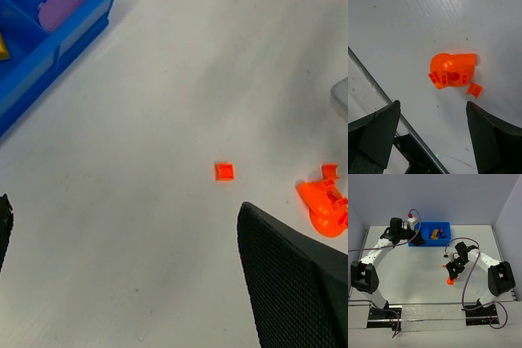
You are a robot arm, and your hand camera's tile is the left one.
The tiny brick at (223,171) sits 0.271 meters from the gripper's fingertips.
